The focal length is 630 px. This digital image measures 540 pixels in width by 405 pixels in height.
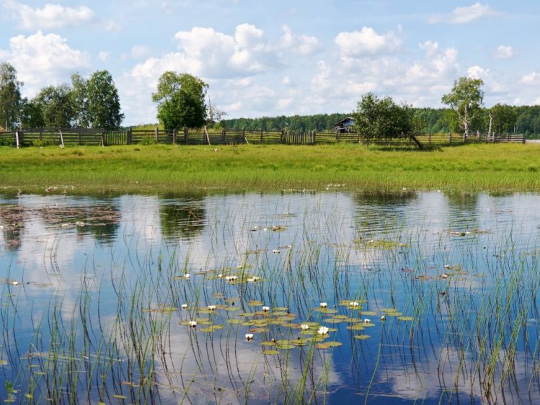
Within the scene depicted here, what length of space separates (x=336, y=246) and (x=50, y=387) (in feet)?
30.7

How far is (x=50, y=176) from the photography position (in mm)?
38808

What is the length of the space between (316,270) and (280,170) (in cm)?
3043

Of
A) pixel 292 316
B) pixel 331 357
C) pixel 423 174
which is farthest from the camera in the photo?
pixel 423 174

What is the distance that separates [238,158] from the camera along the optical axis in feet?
164

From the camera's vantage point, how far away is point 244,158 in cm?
5041

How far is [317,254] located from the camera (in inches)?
550

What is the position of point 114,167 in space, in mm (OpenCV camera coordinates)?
(-11042, -2491, 44990)

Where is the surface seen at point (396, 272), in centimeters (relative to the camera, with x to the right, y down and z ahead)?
(250, 139, 1239)

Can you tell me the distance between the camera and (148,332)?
8.77m

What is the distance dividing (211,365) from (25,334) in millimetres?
3023

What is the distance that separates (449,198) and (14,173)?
2832 centimetres

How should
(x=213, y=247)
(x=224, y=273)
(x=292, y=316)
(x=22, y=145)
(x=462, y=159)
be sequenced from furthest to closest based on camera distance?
(x=22, y=145)
(x=462, y=159)
(x=213, y=247)
(x=224, y=273)
(x=292, y=316)

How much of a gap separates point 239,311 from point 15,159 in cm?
4372

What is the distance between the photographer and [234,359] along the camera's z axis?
7769 mm

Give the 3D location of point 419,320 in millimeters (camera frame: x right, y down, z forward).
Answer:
(2218, 1743, 9263)

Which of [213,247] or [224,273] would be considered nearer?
[224,273]

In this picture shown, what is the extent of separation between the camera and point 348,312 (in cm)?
970

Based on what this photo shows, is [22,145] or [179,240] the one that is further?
[22,145]

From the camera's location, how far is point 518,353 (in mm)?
7944

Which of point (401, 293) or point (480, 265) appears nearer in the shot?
point (401, 293)

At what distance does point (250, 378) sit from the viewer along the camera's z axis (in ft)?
23.4

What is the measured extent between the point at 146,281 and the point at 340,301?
3.82 metres
